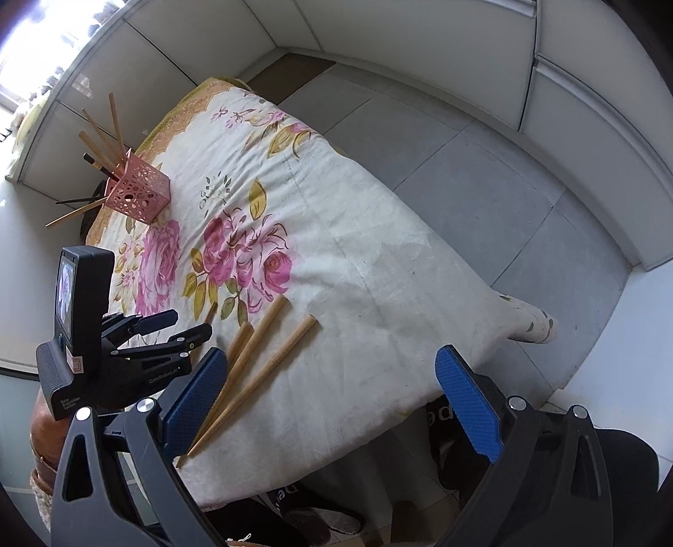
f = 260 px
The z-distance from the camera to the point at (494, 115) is 0.41 metres.
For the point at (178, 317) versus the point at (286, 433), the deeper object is the point at (178, 317).
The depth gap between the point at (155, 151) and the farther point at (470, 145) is 0.07 metres.
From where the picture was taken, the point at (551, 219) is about 0.41 metres away.
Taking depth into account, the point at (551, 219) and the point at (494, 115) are 0.26 metres apart.
